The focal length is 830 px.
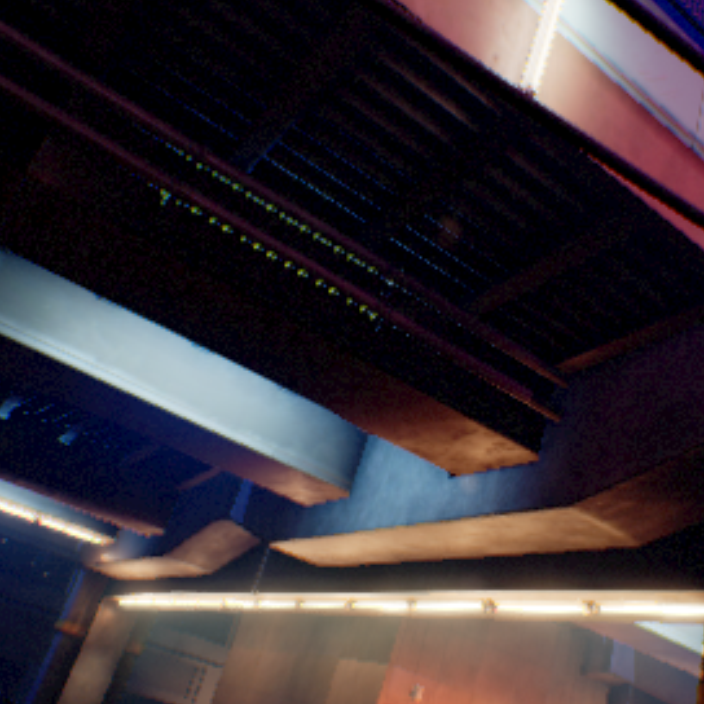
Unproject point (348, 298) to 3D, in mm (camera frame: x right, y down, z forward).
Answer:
(5, -631, 10130)

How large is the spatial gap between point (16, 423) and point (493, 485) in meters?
16.6

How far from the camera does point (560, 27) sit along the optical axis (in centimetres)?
831

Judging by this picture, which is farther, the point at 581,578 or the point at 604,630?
the point at 604,630

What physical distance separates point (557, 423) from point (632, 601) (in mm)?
2710

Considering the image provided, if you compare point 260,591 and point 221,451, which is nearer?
point 221,451

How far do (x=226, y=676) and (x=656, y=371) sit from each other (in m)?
27.6

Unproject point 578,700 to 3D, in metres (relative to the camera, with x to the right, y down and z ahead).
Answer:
(7.72, 11.80, 26.92)

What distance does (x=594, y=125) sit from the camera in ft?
27.1

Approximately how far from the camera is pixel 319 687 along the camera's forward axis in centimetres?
2663

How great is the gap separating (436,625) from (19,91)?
67.1 feet

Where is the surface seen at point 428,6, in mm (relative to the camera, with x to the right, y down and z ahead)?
(718, -3074, 7450)

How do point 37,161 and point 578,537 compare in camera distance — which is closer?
point 37,161

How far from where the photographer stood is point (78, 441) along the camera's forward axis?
24864 millimetres

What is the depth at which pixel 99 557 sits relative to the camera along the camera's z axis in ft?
101

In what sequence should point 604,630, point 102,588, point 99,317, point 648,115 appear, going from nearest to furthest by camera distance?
point 648,115
point 99,317
point 604,630
point 102,588

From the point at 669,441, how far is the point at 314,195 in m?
5.26

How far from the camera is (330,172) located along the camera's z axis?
985cm

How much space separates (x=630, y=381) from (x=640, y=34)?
13.7 feet

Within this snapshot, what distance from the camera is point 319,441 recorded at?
15.9m

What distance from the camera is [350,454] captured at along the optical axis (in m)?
16.2

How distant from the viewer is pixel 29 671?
145ft

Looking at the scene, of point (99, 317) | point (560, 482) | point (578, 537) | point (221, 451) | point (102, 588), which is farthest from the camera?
point (102, 588)
